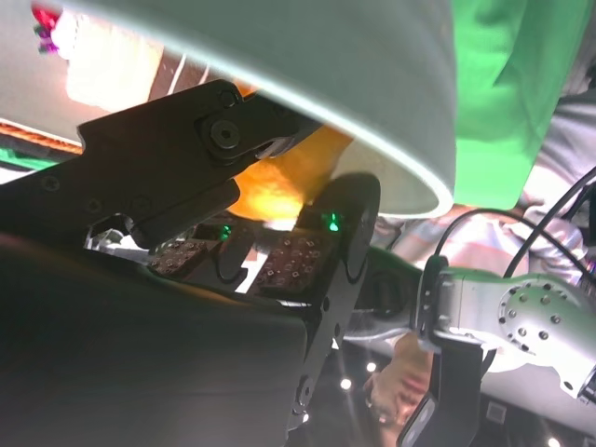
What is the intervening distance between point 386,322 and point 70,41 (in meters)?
0.27

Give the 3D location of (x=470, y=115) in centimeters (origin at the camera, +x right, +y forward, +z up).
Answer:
(11.6, 24.7, 7.4)

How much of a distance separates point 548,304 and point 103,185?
10.97 inches

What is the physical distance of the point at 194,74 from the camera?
0.17 meters

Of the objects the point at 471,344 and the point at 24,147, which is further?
the point at 24,147

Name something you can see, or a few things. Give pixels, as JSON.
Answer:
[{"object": "bread", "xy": [279, 182]}]

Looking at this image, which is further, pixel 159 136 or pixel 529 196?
pixel 529 196

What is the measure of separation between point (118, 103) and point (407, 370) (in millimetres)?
709

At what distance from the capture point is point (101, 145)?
0.07m

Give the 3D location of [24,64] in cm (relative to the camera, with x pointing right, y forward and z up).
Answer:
(-12.5, 16.1, 7.1)

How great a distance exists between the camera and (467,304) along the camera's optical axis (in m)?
0.27

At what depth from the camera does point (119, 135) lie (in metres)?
0.07

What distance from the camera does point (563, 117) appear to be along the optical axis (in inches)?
27.76

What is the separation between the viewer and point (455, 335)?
0.910ft

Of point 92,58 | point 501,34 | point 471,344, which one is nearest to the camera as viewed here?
point 92,58

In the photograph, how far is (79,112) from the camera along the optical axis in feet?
0.63

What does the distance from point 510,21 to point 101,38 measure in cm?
20.3

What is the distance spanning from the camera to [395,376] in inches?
28.39
